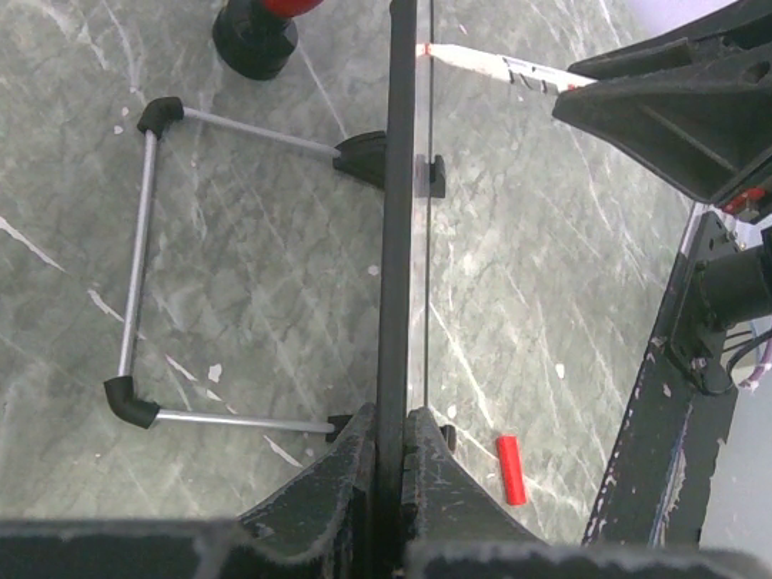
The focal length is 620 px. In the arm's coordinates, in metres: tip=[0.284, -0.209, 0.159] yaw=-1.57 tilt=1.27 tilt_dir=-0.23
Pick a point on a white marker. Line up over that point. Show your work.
White marker: at (544, 79)
Going straight down, the gripper lands at: (201, 470)
Gap right in the image ≈ 0.081 m
Gap up in the image ≈ 0.155 m
Image right, in the arm's axes = (cos(yaw), sin(yaw)) = (cos(-1.57), sin(-1.57)) = (0.001, -1.000)
Image up, in the arm's axes = (-sin(yaw), cos(yaw)) = (1.000, 0.001)
Move = gap right × image right + gap up × image up = 0.081 × (0.001, -1.000) + 0.155 × (1.000, 0.001) = (0.155, -0.081) m
Goal = tip + move = (0.284, -0.209) + (0.155, -0.081) = (0.439, -0.290) m
Distance to move = √(0.155² + (-0.081)²) = 0.175 m
Lined up before moving (within 0.02 m)? 0.175 ≥ 0.02, so no
